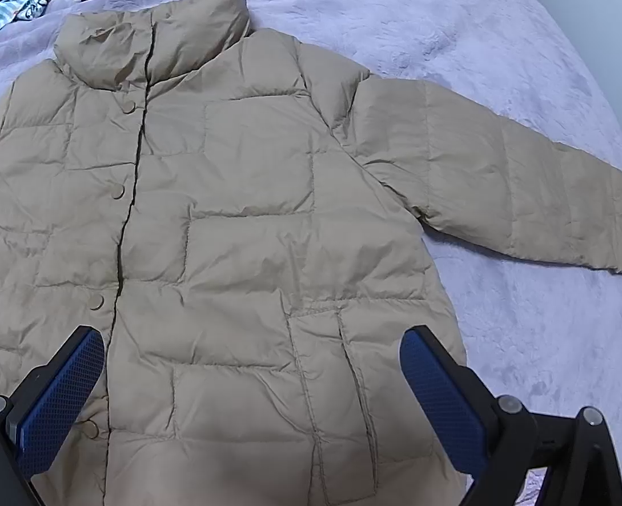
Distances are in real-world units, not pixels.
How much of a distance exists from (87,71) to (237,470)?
1.325 feet

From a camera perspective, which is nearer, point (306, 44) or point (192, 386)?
point (192, 386)

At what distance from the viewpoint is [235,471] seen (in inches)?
8.09

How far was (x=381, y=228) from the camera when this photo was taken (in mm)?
271

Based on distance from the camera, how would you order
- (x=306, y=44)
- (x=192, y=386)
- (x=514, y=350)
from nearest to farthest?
1. (x=192, y=386)
2. (x=514, y=350)
3. (x=306, y=44)

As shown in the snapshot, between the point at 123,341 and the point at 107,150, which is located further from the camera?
the point at 107,150

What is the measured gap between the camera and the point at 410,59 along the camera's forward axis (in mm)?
370

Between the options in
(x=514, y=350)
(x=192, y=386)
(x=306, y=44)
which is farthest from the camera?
(x=306, y=44)

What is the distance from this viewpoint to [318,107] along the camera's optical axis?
30.8 cm

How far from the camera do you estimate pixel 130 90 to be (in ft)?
1.020

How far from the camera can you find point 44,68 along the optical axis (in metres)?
0.287

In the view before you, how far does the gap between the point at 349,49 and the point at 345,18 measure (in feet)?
0.223

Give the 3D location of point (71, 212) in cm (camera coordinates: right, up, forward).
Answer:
(-21.7, 3.5, 26.8)

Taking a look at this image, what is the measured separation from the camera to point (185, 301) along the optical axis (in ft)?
0.813

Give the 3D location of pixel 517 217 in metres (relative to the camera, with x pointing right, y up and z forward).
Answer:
(0.206, 0.030, 0.304)

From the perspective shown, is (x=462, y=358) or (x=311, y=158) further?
(x=311, y=158)

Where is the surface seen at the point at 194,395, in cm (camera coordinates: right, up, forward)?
(-7.8, -10.1, 22.3)

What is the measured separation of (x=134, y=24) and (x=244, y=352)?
365 millimetres

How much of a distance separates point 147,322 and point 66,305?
0.077 m

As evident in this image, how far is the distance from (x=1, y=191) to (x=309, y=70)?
35.2cm

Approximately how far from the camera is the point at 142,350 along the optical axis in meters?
0.230

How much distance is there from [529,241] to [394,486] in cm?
24.9

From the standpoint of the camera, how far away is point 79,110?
0.298 metres
